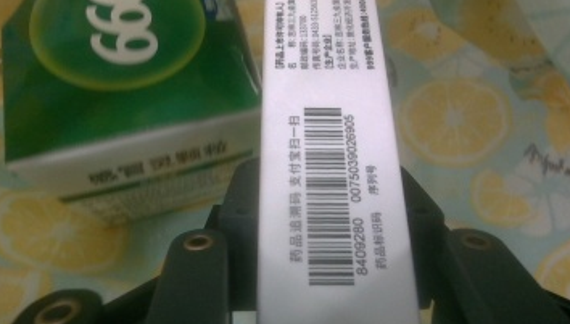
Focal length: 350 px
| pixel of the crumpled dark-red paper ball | Not visible. |
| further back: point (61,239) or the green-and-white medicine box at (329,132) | point (61,239) |
